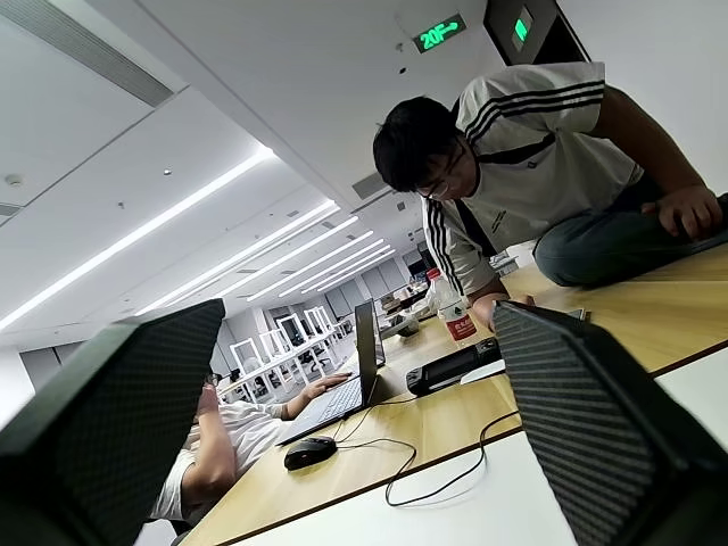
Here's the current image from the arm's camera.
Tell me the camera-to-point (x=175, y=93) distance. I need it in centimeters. ~218.4 cm
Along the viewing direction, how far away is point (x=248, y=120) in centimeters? ~239.8 cm
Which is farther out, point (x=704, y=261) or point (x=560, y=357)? Point (x=704, y=261)
